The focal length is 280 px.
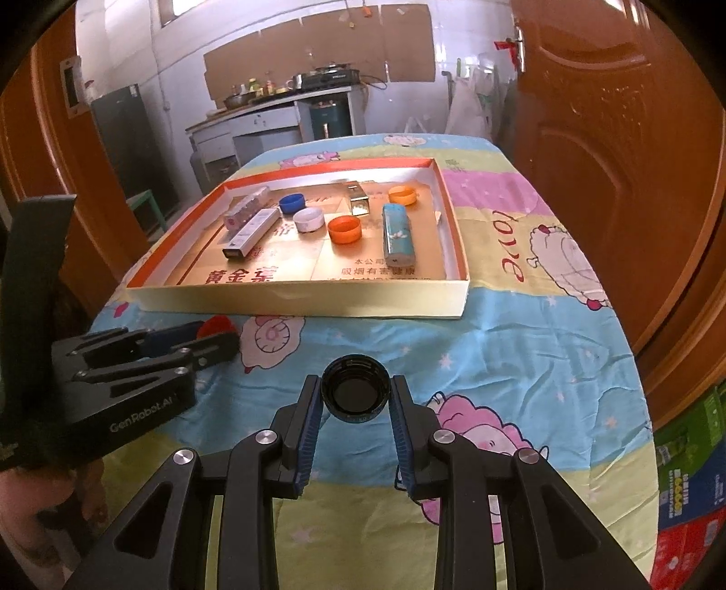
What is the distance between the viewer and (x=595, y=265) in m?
0.447

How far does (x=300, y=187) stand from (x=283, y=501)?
0.353 meters

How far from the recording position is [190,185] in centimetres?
223.3

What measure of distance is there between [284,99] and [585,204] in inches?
62.21

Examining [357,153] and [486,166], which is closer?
[486,166]

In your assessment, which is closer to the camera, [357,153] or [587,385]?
[587,385]

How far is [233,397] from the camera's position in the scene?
155 millimetres

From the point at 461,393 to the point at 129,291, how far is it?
11.33 inches

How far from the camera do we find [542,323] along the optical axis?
0.162 metres

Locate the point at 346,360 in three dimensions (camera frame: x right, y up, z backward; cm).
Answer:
(-0.5, -2.2, -12.4)

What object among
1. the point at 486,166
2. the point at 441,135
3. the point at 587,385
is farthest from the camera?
the point at 441,135

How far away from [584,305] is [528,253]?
70 millimetres

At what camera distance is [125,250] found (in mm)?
283

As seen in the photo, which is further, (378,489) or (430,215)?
(430,215)

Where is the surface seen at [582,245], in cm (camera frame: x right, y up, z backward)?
(53.1, 15.6, -49.2)

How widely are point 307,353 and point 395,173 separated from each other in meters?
0.256

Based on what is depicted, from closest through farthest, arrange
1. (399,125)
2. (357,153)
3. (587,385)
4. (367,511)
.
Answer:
(367,511) < (587,385) < (357,153) < (399,125)

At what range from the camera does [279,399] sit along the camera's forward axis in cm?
15.2

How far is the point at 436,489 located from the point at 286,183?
0.377m

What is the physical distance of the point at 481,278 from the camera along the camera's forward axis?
0.194 metres

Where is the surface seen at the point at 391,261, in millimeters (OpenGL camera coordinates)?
(26, 38, -210)

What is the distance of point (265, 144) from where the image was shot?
1749 millimetres

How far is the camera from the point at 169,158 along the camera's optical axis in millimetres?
2008
